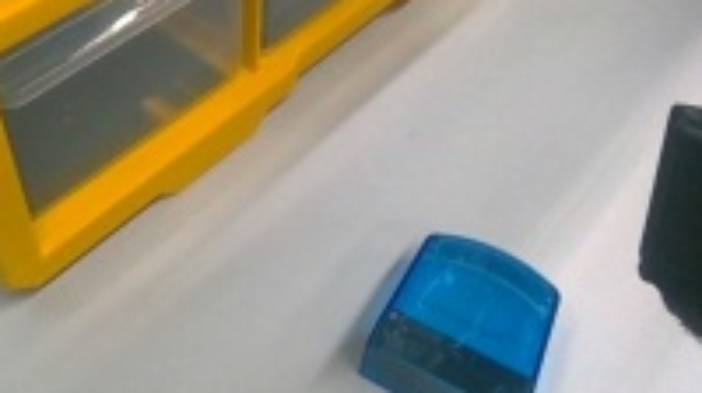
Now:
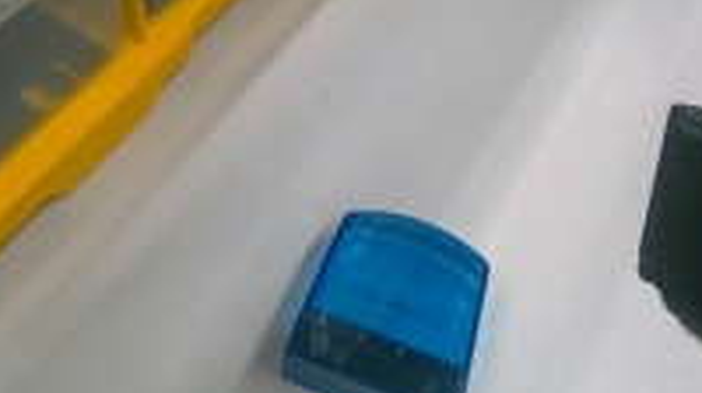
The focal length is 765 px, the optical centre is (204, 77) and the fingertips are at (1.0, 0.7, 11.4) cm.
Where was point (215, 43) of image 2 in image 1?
[317, 81]
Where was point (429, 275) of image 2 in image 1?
[504, 295]
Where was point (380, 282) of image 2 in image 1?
[457, 297]
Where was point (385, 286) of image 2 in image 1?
[461, 300]
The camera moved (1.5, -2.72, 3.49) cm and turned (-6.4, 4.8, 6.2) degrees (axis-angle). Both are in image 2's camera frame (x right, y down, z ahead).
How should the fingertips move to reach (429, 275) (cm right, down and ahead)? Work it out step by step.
Match in image 1: (504, 295)
Lens distortion: small
Without the rotation = (504, 295) rotated by (6.4, -4.8, -6.2) degrees = (443, 172)
Parallax in y = 172 - 275 = -103 px
Pixels from centre = 172 - 77 = 95 px
Depth = (focal length · move down - pixels from centre · move ahead) / parallax = (765 · (-2.72) - 95 · 3.49) / (-103) = (-2080.8 - 331.55) / (-103) = -2412.35 / (-103) = 23.4 cm
Right of the camera = (x - centre x) · depth / focal length = (429 - 204) · 23.4 / 765 = 6.9 cm
Down from the camera = (y - centre y) · depth / focal length = (275 - 77) · 23.4 / 765 = 6.1 cm
Offset = (right, down, depth) - fingertips = (6.9, 6.1, 23.4) - (1.0, 0.7, 11.4) = (5.9, 5.4, 12.0) cm
Between the fingers? no
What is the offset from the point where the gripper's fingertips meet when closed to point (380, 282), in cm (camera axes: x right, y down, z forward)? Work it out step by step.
Match in image 1: (457, 297)
Lens distortion: small
Without the rotation = (457, 297) rotated by (6.4, -4.8, -6.2) degrees = (399, 179)
Parallax in y = 179 - 282 = -103 px
Pixels from centre = 179 - 77 = 102 px
Depth = (focal length · move down - pixels from centre · move ahead) / parallax = (765 · (-2.72) - 102 · 3.49) / (-103) = (-2080.8 - 355.98) / (-103) = -2436.78 / (-103) = 23.7 cm
Right of the camera = (x - centre x) · depth / focal length = (380 - 204) · 23.7 / 765 = 5.5 cm
Down from the camera = (y - centre y) · depth / focal length = (282 - 77) · 23.7 / 765 = 6.4 cm
Offset = (right, down, depth) - fingertips = (5.5, 6.4, 23.7) - (1.0, 0.7, 11.4) = (4.5, 5.7, 12.3) cm
Between the fingers? no
